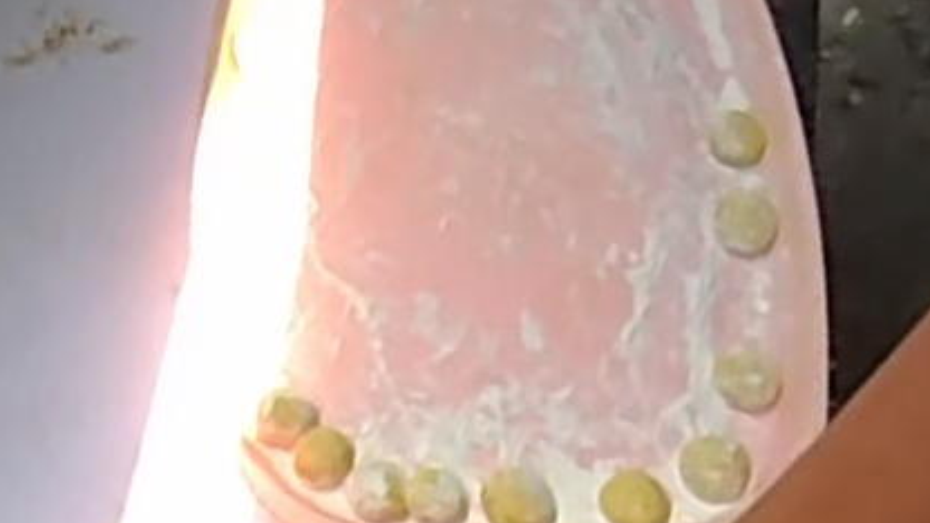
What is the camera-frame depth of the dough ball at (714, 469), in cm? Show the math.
Opposite edges: (678, 469), (751, 469)
Physical size parallel to the image plane ≈ 3.4 cm
Size in the image = 751 − 678 = 73 px
Focal length ≈ 1410 px
Depth = focal length × physical size / size in the image = 1410 × 3.4 / 73 = 65.7 cm
